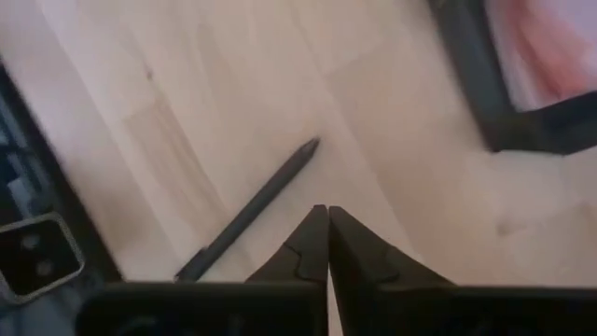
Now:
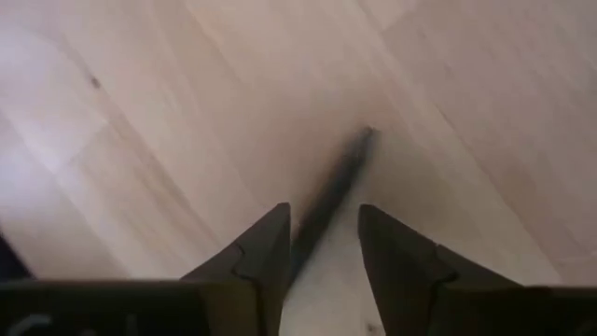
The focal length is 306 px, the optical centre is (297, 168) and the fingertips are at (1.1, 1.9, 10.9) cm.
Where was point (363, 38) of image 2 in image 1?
[314, 78]
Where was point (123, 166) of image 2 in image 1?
[159, 132]
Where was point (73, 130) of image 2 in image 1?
[128, 102]
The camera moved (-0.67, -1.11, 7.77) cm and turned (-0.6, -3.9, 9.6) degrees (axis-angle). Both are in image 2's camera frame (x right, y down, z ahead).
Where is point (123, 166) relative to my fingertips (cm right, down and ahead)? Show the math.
Same point in image 1: (159, 132)
Lens distortion: small
With the camera's turn undone = (159, 132) rotated by (0.6, 3.9, -9.6) degrees = (179, 151)
Parallax in x = 179 - 123 = 56 px
Pixels from centre = 179 - 297 = -118 px
Depth = (focal length * move right - pixels from centre * move ahead) / parallax = (306 * (-0.67) - (-118) * 7.77) / 56 = (-205.02 - (-916.86)) / 56 = 711.84 / 56 = 12.7 cm
Right of the camera = (x - centre x) * depth / focal length = (123 - 297) * 12.7 / 306 = -7.2 cm
Down from the camera = (y - centre y) * depth / focal length = (166 - 168) * 12.7 / 306 = -0.1 cm
Offset = (right, down, depth) - fingertips = (-7.2, -0.1, 12.7) - (1.1, 1.9, 10.9) = (-8.3, -2.0, 1.8) cm
Between the fingers? no
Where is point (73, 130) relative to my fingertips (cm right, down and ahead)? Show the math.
Same point in image 1: (128, 102)
Lens distortion: small
With the camera's turn undone = (128, 102) rotated by (0.6, 3.9, -9.6) degrees = (145, 127)
Parallax in x = 145 - 73 = 72 px
Pixels from centre = 145 - 297 = -152 px
Depth = (focal length * move right - pixels from centre * move ahead) / parallax = (306 * (-0.67) - (-152) * 7.77) / 72 = (-205.02 - (-1181.04)) / 72 = 976.02 / 72 = 13.6 cm
Right of the camera = (x - centre x) * depth / focal length = (73 - 297) * 13.6 / 306 = -10.0 cm
Down from the camera = (y - centre y) * depth / focal length = (130 - 168) * 13.6 / 306 = -1.7 cm
Offset = (right, down, depth) - fingertips = (-10.0, -1.7, 13.6) - (1.1, 1.9, 10.9) = (-11.1, -3.6, 2.7) cm
Between the fingers? no
